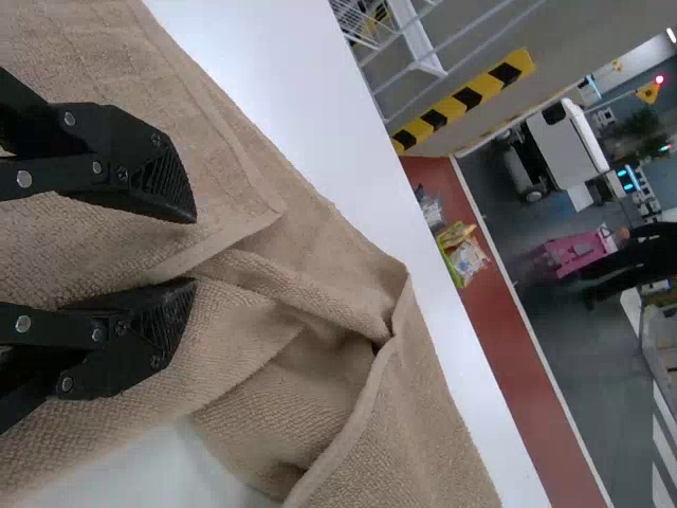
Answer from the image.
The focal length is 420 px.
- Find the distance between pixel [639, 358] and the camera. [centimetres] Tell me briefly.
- The distance from the camera to pixel [639, 358] is 508 cm.
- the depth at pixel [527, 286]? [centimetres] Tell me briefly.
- In this image, the depth of pixel [527, 286] is roughly 310 cm.
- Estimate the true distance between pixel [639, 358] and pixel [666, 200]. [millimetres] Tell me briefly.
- Measured in 3D, the distance from pixel [639, 358] to pixel [666, 200] is 7767 mm.
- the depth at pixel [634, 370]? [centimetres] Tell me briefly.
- Looking through the camera, pixel [634, 370] is about 462 cm away.
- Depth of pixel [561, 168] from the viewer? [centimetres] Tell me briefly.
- Looking through the camera, pixel [561, 168] is about 367 cm away.
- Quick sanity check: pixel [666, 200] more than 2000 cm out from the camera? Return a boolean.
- False
